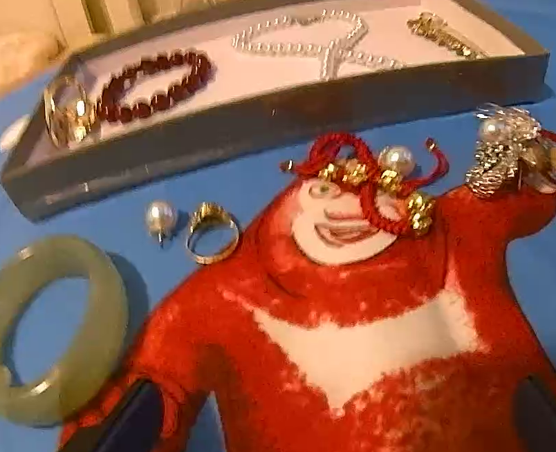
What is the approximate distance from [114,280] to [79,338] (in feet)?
0.09

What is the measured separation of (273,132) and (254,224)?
0.05 meters

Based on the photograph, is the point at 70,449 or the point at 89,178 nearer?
the point at 70,449

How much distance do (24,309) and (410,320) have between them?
0.16 meters

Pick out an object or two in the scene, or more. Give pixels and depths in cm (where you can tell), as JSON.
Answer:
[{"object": "dark red bead bracelet", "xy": [153, 85]}, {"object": "gold ring", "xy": [212, 233]}, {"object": "green jade bangle", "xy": [46, 330]}, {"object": "grey tray", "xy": [285, 113], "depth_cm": 18.7}, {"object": "pearl necklace", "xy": [312, 40]}, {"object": "red cord bracelet", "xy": [375, 182]}]

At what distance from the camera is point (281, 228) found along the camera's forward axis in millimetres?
166

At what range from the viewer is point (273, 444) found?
110mm

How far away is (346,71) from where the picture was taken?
24.4 centimetres

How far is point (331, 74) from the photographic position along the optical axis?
23.7 centimetres

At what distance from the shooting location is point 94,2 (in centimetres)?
90.0

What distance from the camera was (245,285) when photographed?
0.495 feet

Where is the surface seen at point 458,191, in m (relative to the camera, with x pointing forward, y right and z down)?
(0.164, 0.074, -0.015)

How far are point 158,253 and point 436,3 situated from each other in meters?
0.28

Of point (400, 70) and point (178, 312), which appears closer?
point (178, 312)

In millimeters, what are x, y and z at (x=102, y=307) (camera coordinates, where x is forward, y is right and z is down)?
(138, -62, 27)

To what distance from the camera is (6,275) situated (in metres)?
0.16

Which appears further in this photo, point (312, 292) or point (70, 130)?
point (70, 130)

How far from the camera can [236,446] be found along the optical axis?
0.366ft
